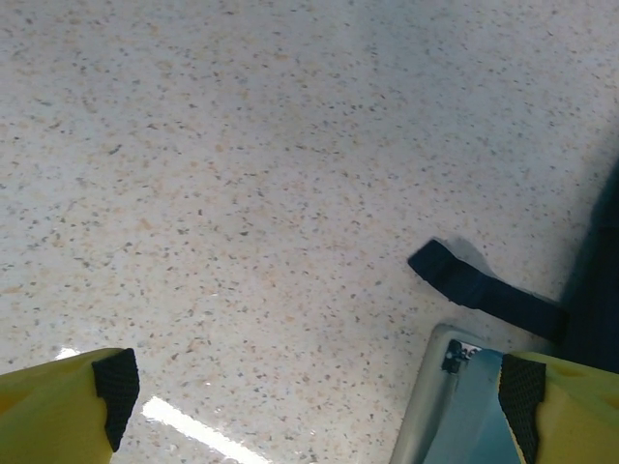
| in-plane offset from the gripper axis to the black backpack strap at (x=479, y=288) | Right 0.102 m; down 0.065 m. |
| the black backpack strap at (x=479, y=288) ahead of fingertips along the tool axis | 0.126 m. |
